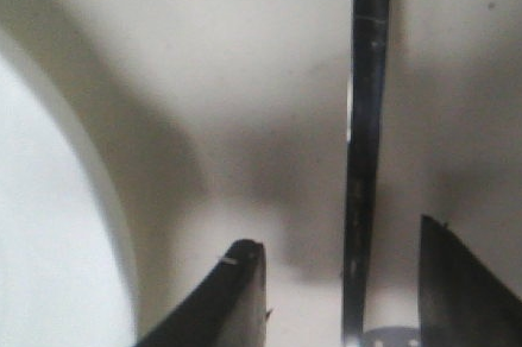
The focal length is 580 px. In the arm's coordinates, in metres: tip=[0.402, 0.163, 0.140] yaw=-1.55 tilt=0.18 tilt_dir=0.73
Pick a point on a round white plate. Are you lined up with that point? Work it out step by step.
Round white plate: at (45, 311)
Spot straight below the gripper: (358, 237)
Error right in the picture: about -0.077 m
Error up in the picture: about -0.020 m
Picture right, in the arm's axes = (cos(yaw), sin(yaw)) = (cos(-1.55), sin(-1.55)) = (0.021, -1.000)
Picture up, in the arm's axes = (-sin(yaw), cos(yaw)) = (1.000, 0.021)
Move = error right * picture right + error up * picture up = -0.077 * (0.021, -1.000) + (-0.020) * (1.000, 0.021) = (-0.022, 0.077) m
Target = tip + move = (0.402, 0.163) + (-0.022, 0.077) = (0.380, 0.240) m
Distance to move = sqrt((-0.022)^2 + 0.077^2) = 0.080 m
Lined up (within 0.02 m)? 0.080 >= 0.02, so no
